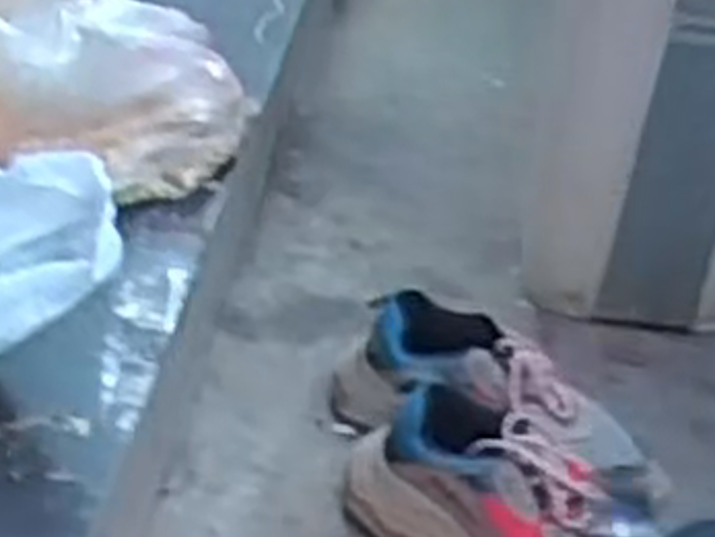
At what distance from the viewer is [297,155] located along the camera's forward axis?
5.784 ft

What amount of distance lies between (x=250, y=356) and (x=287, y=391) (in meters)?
0.048

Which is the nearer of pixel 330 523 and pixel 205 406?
pixel 330 523

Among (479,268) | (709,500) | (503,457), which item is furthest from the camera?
(479,268)

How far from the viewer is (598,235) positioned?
169.2cm

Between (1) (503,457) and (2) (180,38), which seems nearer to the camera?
(1) (503,457)

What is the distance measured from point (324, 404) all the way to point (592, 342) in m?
0.262

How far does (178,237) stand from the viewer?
4.229 feet

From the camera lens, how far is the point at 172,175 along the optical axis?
1.360 metres

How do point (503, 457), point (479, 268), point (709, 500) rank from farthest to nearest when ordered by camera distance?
1. point (479, 268)
2. point (709, 500)
3. point (503, 457)

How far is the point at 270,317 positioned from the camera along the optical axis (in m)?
1.506

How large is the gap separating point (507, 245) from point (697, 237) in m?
0.201

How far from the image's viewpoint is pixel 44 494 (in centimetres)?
102.5

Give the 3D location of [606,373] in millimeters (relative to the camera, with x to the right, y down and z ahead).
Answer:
(223, 94, 1485)

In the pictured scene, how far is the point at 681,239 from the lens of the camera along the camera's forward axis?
5.018 feet

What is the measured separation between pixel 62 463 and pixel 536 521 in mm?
350

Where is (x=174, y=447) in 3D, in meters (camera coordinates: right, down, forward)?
(-0.146, 0.143, 1.300)

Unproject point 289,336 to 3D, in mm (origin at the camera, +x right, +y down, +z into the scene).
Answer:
(-62, 62, 1489)

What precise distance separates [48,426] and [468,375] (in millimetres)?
363

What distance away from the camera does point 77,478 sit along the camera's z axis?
1.024 metres

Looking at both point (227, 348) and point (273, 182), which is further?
point (273, 182)

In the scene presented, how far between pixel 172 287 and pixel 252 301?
0.268 m

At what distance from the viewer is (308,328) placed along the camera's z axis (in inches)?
59.15
